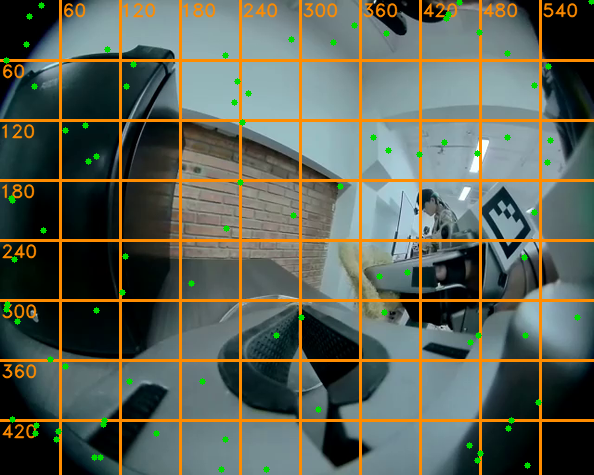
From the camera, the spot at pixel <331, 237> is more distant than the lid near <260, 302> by 33 inches.
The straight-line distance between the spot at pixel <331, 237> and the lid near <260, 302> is 38 inches.
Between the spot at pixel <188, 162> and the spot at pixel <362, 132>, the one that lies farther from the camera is the spot at pixel <362, 132>.
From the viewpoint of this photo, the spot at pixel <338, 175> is 40 inches away.
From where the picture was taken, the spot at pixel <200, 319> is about 10 inches away.
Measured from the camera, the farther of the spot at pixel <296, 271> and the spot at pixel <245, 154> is the spot at pixel <296, 271>.
